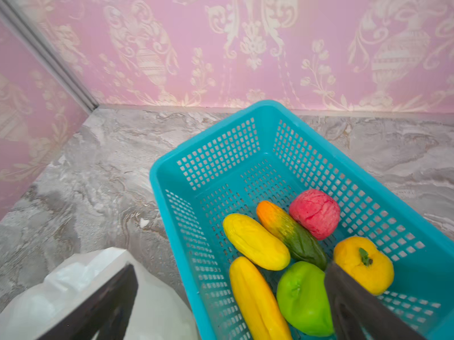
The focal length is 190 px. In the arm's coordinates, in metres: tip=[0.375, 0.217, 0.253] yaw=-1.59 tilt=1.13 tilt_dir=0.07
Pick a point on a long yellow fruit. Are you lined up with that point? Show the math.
Long yellow fruit: at (254, 298)
Going straight down, the gripper lands at: (254, 302)
Offset right in the picture: about 0.001 m
Offset up in the picture: about 0.005 m
Picture right, in the arm's axes = (cos(yaw), sin(yaw)) = (cos(-1.59), sin(-1.59)) = (-0.019, -1.000)
Picture up, in the arm's axes = (-sin(yaw), cos(yaw)) = (1.000, -0.019)
Move = offset right * picture right + offset up * picture up = 0.001 * (-0.019, -1.000) + 0.005 * (1.000, -0.019) = (0.005, -0.001) m
New position = tip + move = (0.375, 0.217) + (0.005, -0.001) = (0.380, 0.216) m
Length of the move = sqrt(0.005^2 + (-0.001)^2) = 0.005 m
Lined up (within 0.02 m)? 0.005 < 0.02, so yes
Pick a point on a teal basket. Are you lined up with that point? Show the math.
Teal basket: at (260, 157)
Going straight down, the gripper lands at: (254, 302)
Offset right in the picture: about 0.033 m
Offset up in the picture: about 0.252 m
Picture right, in the arm's axes = (cos(yaw), sin(yaw)) = (cos(-1.59), sin(-1.59)) = (-0.019, -1.000)
Picture up, in the arm's axes = (-sin(yaw), cos(yaw)) = (1.000, -0.019)
Move = offset right * picture right + offset up * picture up = 0.033 * (-0.019, -1.000) + 0.252 * (1.000, -0.019) = (0.251, -0.038) m
New position = tip + move = (0.375, 0.217) + (0.251, -0.038) = (0.626, 0.179) m
Length of the move = sqrt(0.251^2 + (-0.038)^2) = 0.254 m
Lined up (within 0.02 m)? 0.254 >= 0.02, so no
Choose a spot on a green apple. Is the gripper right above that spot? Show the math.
Green apple: at (302, 298)
Going straight down, the gripper lands at: (254, 302)
Offset right in the picture: about 0.057 m
Offset up in the picture: about 0.002 m
Picture right, in the arm's axes = (cos(yaw), sin(yaw)) = (cos(-1.59), sin(-1.59)) = (-0.019, -1.000)
Picture up, in the arm's axes = (-sin(yaw), cos(yaw)) = (1.000, -0.019)
Move = offset right * picture right + offset up * picture up = 0.057 * (-0.019, -1.000) + 0.002 * (1.000, -0.019) = (0.001, -0.057) m
New position = tip + move = (0.375, 0.217) + (0.001, -0.057) = (0.376, 0.160) m
Length of the move = sqrt(0.001^2 + (-0.057)^2) = 0.057 m
Lined up (within 0.02 m)? 0.057 >= 0.02, so no
